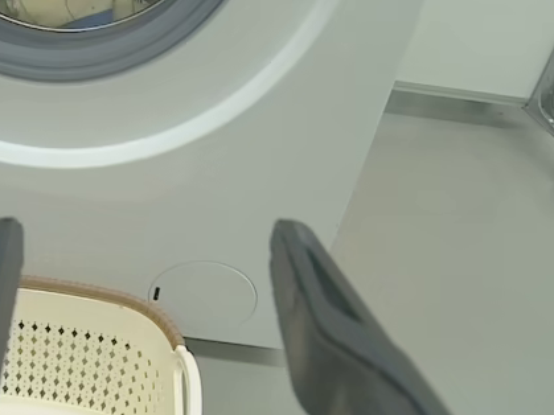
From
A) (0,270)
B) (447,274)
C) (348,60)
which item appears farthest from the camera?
(447,274)

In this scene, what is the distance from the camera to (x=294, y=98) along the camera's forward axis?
0.532 meters

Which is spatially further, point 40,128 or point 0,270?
point 40,128

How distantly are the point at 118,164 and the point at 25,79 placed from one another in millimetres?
108

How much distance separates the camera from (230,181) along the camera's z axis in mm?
577

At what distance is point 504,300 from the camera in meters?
0.945

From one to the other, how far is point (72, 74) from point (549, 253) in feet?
2.662

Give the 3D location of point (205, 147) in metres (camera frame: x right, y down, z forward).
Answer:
(-0.060, -0.050, 0.553)

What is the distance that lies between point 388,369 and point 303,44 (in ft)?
1.483

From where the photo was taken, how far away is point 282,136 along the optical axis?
1.819ft

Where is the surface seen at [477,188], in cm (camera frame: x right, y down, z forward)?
(33.3, -3.5, 118.7)

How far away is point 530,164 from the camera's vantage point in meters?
1.306

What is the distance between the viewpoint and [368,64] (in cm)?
52.1

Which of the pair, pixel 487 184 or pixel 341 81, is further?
pixel 487 184

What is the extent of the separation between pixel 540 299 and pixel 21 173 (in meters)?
0.722

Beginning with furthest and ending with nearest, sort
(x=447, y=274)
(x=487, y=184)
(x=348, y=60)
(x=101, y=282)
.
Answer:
(x=487, y=184) > (x=447, y=274) > (x=101, y=282) > (x=348, y=60)

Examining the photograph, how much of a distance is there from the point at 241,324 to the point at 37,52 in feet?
1.149

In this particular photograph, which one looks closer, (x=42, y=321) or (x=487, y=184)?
(x=42, y=321)

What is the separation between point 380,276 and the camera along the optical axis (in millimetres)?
916

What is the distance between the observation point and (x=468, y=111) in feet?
4.788

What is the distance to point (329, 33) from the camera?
50.0cm

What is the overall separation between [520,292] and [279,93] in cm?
58.2

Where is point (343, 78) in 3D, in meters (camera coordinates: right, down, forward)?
(0.052, -0.102, 0.527)
